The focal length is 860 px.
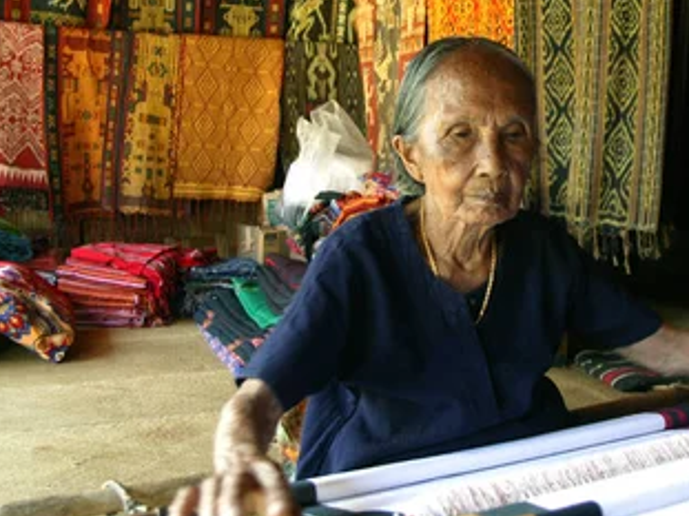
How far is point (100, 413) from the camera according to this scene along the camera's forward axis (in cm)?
301

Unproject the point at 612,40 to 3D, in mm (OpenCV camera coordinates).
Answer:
(935, -759, 2864)

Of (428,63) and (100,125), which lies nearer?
(428,63)

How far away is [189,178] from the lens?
5461 mm

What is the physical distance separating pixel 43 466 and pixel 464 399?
1.53 meters

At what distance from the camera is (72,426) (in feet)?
9.43

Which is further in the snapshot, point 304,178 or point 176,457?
point 304,178

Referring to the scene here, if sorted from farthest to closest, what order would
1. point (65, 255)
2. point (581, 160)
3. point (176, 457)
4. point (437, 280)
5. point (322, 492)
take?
point (65, 255) > point (581, 160) > point (176, 457) > point (437, 280) > point (322, 492)

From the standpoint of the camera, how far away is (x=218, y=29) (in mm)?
5421

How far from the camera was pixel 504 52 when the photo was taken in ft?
4.89

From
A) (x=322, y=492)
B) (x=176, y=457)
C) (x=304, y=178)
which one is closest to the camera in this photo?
(x=322, y=492)

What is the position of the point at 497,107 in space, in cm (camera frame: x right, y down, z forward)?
(26, -25, 142)

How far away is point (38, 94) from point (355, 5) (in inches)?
77.1

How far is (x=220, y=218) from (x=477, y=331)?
4.32 metres

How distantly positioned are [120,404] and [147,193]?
8.12 feet

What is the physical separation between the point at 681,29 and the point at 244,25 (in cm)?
332

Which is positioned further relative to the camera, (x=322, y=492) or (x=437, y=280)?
(x=437, y=280)

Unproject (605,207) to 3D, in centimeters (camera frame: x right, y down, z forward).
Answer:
(94, -18, 299)

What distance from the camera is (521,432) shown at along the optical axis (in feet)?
4.71

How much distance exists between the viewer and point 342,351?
1389 millimetres

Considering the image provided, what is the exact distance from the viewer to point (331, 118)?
15.8ft

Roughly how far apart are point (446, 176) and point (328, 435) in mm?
494

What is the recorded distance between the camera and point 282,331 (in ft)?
4.33
